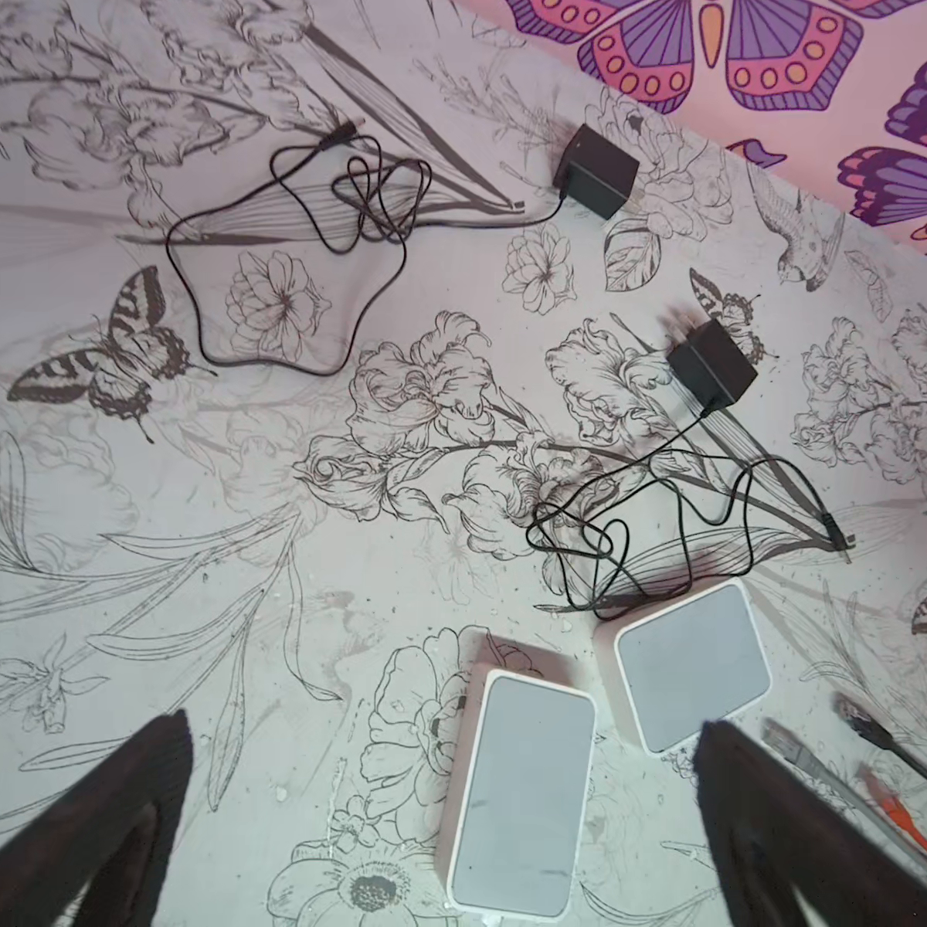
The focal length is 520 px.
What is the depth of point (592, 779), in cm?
30.2
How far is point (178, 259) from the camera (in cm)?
28.5
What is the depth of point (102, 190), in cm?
27.9
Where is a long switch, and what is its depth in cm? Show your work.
Location: (521, 793)
Edge pixels: (448, 781), (584, 806)
Span in pixels = sqrt((584 - 448)^2 + (806 - 781)^2) = 138 px
Actual span: about 7.3 cm
Distance from the camera = focal length * actual span / span in pixels = 520 * 7.3 / 138 = 27.5 cm
